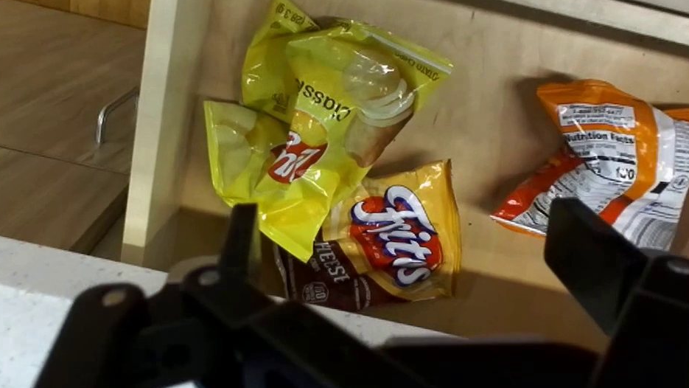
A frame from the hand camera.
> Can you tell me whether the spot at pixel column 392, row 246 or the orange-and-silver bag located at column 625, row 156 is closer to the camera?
The orange-and-silver bag located at column 625, row 156, it seems.
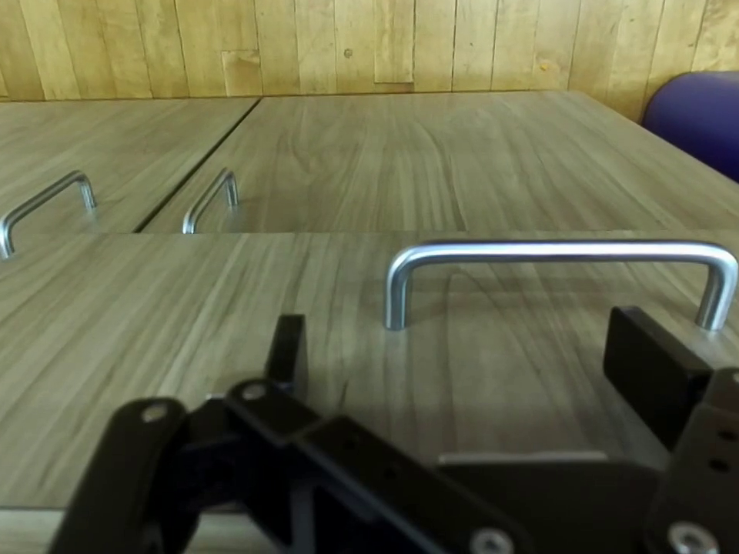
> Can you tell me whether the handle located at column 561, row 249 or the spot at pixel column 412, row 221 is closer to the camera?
The handle located at column 561, row 249, it seems.
